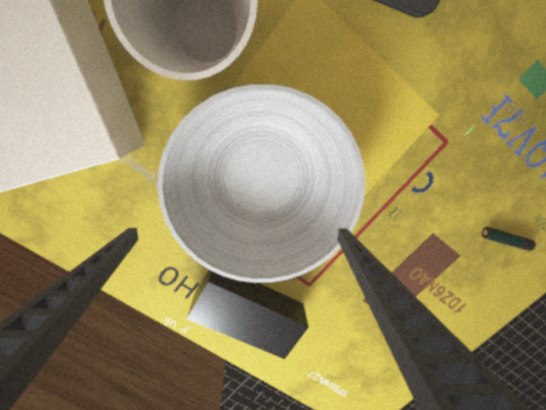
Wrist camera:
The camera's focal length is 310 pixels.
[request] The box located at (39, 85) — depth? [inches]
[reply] Roughly 6.8in
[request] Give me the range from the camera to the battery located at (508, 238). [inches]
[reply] Roughly 10.6in
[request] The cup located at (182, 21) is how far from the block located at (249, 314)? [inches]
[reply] Roughly 8.7in
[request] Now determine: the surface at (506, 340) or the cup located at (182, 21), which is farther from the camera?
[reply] The surface at (506, 340)
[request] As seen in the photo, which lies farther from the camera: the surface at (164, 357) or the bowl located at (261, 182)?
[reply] The surface at (164, 357)
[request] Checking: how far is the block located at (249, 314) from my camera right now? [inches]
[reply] Roughly 10.1in
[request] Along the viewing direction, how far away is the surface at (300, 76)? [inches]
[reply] Roughly 8.8in
